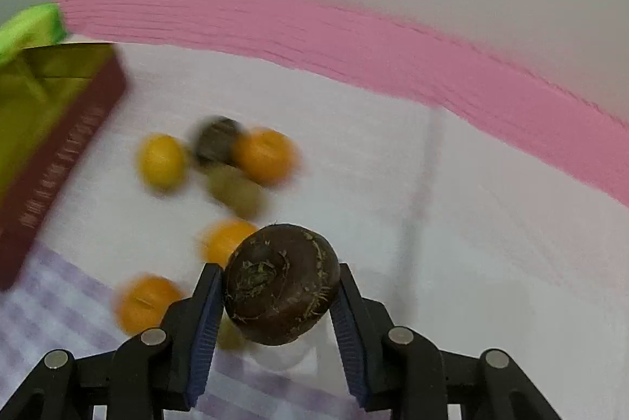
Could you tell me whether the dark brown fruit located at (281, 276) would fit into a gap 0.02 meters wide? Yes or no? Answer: no
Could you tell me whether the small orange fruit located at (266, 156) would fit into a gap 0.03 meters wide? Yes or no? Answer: no
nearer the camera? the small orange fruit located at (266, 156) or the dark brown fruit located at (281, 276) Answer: the dark brown fruit
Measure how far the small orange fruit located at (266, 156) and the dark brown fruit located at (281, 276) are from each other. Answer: 12.5 centimeters
